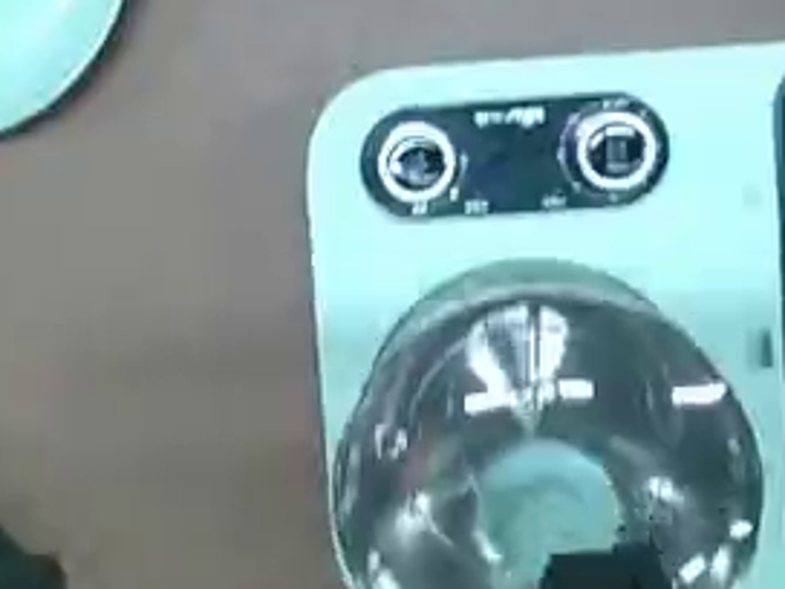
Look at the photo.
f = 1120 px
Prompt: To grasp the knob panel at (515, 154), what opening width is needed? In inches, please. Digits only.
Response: 1.9

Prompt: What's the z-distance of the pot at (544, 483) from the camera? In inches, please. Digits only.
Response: 15.2

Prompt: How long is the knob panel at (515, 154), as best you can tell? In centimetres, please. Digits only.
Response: 13.4

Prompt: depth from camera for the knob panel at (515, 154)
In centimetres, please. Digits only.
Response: 49.1

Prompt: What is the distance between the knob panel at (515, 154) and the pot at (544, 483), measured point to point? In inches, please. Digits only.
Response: 6.3

